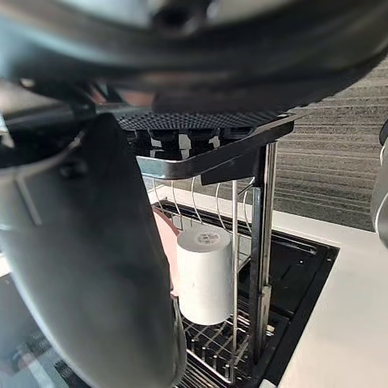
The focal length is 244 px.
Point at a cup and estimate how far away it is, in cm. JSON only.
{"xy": [205, 276], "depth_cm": 30.4}
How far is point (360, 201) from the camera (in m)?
0.672
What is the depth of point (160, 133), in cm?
10.8
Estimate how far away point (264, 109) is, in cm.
6.5
